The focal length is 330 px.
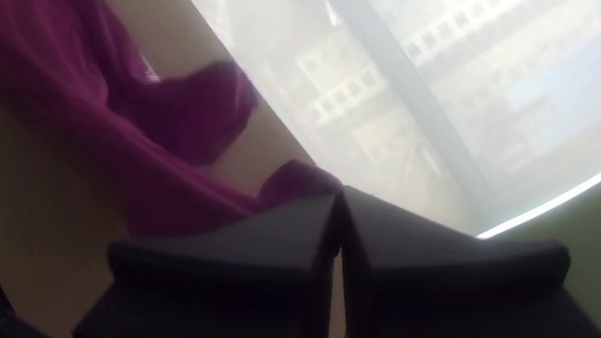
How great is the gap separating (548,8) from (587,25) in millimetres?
106

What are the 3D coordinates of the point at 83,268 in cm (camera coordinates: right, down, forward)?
(-21.4, 10.8, 26.3)

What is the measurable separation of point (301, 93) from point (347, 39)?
17.0 cm

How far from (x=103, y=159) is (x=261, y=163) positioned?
0.856 ft

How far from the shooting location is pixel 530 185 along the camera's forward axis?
680mm

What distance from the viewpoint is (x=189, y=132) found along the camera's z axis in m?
0.38

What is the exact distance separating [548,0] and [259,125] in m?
0.64

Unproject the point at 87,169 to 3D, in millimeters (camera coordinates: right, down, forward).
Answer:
(-217, 11, 285)

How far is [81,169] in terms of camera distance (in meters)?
0.28

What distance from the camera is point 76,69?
0.978ft

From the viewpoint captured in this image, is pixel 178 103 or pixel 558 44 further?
pixel 558 44

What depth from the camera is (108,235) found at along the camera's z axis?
0.28 metres

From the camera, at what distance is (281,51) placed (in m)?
0.75

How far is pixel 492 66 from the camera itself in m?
0.59

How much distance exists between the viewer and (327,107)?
787 mm

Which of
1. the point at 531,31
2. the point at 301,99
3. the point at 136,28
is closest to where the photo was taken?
the point at 136,28

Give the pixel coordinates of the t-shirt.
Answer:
[62,70]

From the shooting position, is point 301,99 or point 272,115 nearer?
point 272,115
